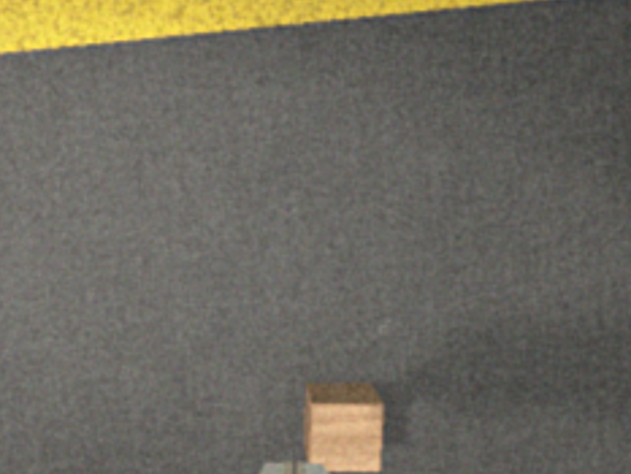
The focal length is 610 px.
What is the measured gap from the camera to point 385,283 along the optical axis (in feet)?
0.748

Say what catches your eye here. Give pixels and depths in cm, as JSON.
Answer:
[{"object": "block", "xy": [342, 426], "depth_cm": 20.4}]

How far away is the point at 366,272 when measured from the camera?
0.227 meters

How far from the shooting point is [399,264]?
228mm

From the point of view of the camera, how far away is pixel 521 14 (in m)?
0.226

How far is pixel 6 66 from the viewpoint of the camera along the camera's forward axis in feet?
0.690

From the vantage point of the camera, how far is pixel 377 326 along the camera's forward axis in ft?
0.751

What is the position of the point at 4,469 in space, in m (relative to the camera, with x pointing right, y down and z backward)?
(-0.120, 0.090, -0.218)

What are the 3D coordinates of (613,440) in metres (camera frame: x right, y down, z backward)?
(0.118, 0.082, -0.241)

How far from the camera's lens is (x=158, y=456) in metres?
0.224

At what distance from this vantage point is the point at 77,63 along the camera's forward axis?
21.2cm
